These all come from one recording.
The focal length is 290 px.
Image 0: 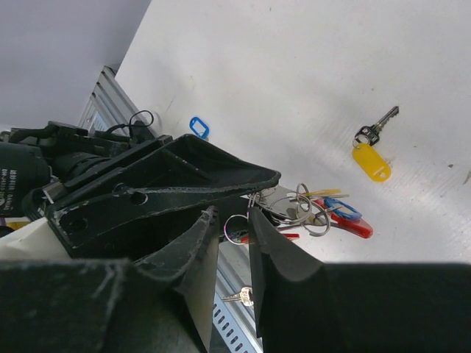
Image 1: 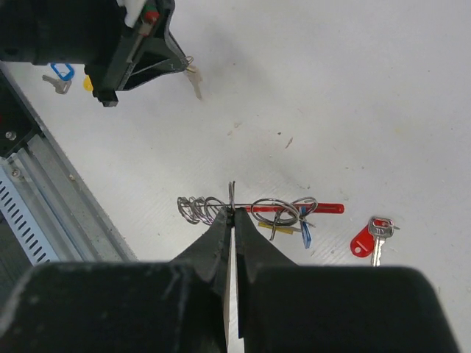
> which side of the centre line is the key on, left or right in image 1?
Left.
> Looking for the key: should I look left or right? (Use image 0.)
Right.
